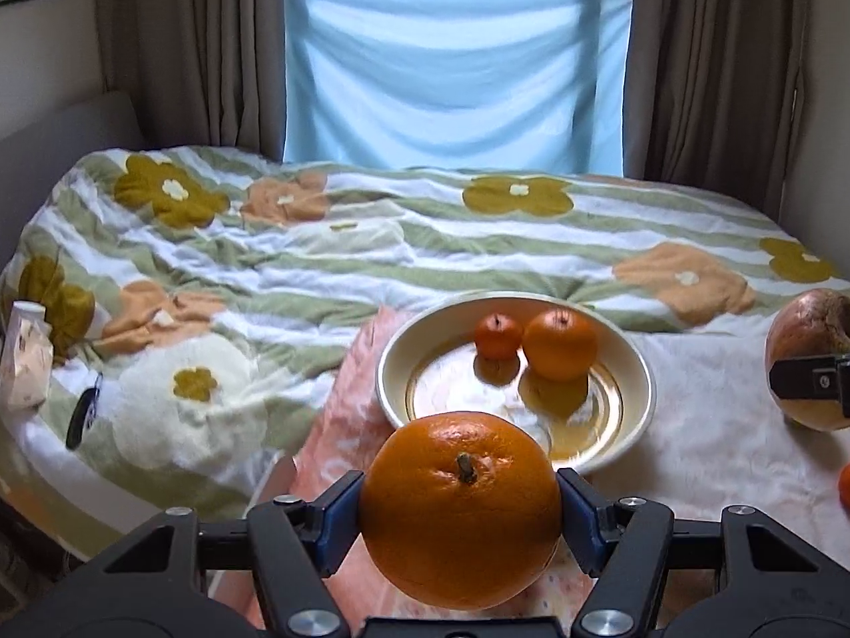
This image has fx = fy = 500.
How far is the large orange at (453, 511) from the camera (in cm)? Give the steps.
Real size ≈ 5.2 cm
Edges: (358, 511), (560, 511)
Size in the image = 560 − 358 = 202 px
Distance = focal length × real size ÷ size in the image = 500 × 5.2 ÷ 202 = 12.9 cm
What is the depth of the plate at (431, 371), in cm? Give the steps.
Real size ≈ 20.0 cm
Edges: (389, 341), (654, 407)
Size in the image = √((654 − 389)² + (407 − 341)²) = 273 px
Distance = focal length × real size ÷ size in the image = 500 × 20.0 ÷ 273 = 36.6 cm
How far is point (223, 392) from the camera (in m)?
0.64
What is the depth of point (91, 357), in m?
0.70
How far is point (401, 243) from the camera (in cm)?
97.3
